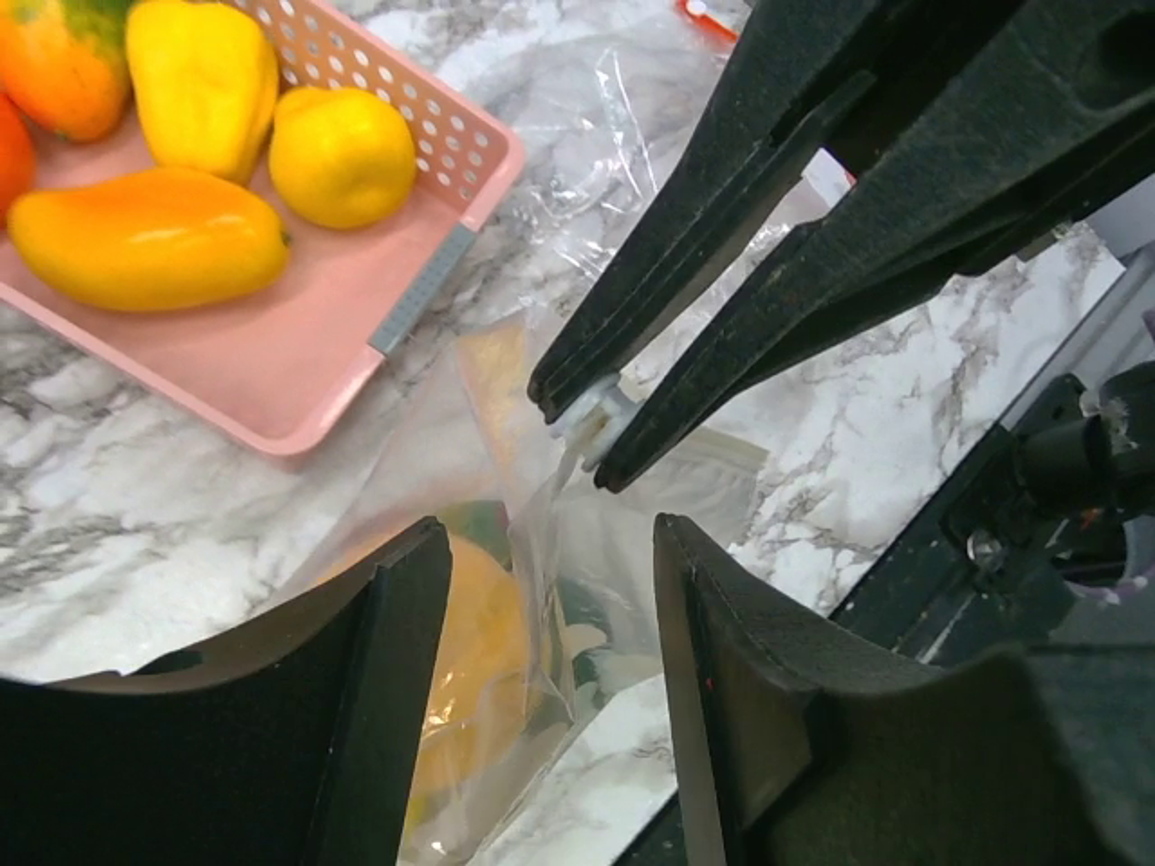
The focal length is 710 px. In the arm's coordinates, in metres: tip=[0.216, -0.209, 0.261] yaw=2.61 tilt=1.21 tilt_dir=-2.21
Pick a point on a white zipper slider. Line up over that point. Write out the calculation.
White zipper slider: at (587, 419)
Going straight down, the gripper lands at: (549, 530)
Error right in the image ≈ -0.006 m (measured in the arm's xy plane; from this camera angle, the point appears right of the landing spot)
Error up in the image ≈ 0.008 m
Image right, in the arm's axes = (cos(yaw), sin(yaw)) = (cos(2.61), sin(2.61)) = (-0.862, 0.507)
Image up, in the arm's axes = (-sin(yaw), cos(yaw)) = (-0.507, -0.862)
Move = error right × image right + error up × image up = -0.006 × (-0.862, 0.507) + 0.008 × (-0.507, -0.862) = (0.001, -0.010) m
Goal = tip + move = (0.216, -0.209) + (0.001, -0.010) = (0.217, -0.219) m
Distance to move = √(0.001² + (-0.010)²) = 0.010 m
Already lined up (within 0.02 m)? 0.010 < 0.02, so yes
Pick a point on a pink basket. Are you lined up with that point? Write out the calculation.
Pink basket: at (307, 361)
Going straight down, the gripper lands at: (549, 530)
Error right in the image ≈ -0.077 m
Error up in the image ≈ 0.135 m
Image right, in the arm's axes = (cos(yaw), sin(yaw)) = (cos(2.61), sin(2.61)) = (-0.862, 0.507)
Image up, in the arm's axes = (-sin(yaw), cos(yaw)) = (-0.507, -0.862)
Move = error right × image right + error up × image up = -0.077 × (-0.862, 0.507) + 0.135 × (-0.507, -0.862) = (-0.002, -0.155) m
Goal = tip + move = (0.216, -0.209) + (-0.002, -0.155) = (0.214, -0.364) m
Distance to move = √((-0.002)² + (-0.155)²) = 0.155 m
Lined up (within 0.02 m)? 0.155 ≥ 0.02, so no
